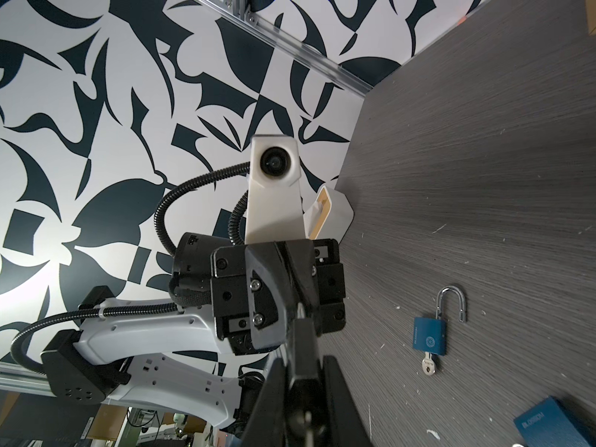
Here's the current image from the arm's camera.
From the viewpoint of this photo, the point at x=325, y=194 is 612 mm away.
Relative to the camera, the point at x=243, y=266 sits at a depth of 179 mm.
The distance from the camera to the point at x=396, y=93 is 564 mm.
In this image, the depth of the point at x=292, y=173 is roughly 177 mm.
